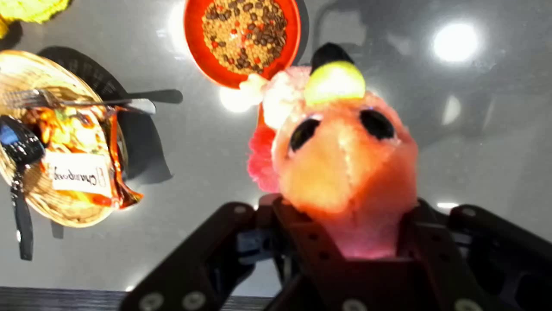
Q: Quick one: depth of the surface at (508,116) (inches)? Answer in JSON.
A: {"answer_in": 19.0}
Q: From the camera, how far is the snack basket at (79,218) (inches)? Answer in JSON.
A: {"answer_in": 18.4}
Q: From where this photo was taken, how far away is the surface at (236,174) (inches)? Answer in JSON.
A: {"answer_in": 20.2}
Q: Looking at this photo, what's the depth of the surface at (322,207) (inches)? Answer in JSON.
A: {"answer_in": 4.6}
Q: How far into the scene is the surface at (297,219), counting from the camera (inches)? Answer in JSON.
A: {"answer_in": 4.6}
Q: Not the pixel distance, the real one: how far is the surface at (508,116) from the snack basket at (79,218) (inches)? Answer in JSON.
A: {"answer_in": 26.1}
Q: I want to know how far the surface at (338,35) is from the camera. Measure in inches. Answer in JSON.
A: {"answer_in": 17.1}
